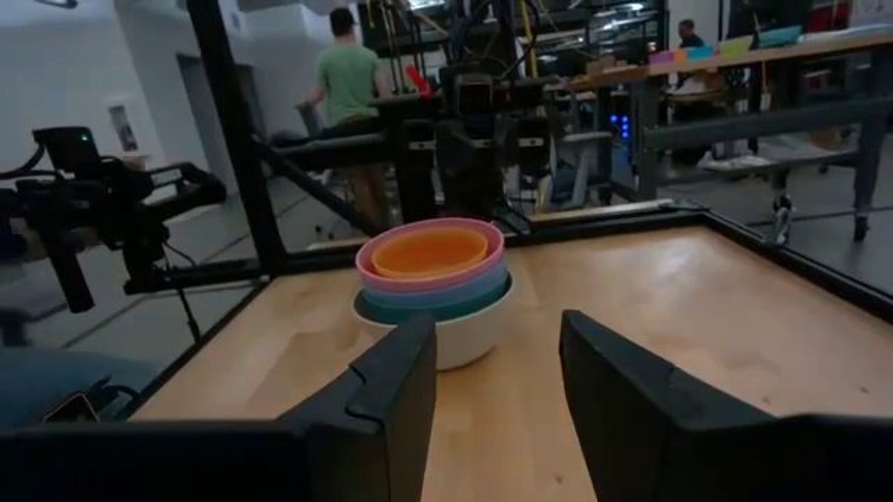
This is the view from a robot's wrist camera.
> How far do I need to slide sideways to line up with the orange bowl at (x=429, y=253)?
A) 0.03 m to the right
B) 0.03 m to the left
B
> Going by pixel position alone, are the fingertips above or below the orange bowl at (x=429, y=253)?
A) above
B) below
B
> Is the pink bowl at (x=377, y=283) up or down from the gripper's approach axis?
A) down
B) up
A
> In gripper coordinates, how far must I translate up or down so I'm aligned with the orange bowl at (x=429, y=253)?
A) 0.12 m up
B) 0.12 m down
B
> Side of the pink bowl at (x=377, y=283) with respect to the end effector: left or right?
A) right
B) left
B
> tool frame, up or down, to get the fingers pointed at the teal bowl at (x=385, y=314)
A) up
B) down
B
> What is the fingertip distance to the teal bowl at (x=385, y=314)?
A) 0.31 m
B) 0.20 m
A
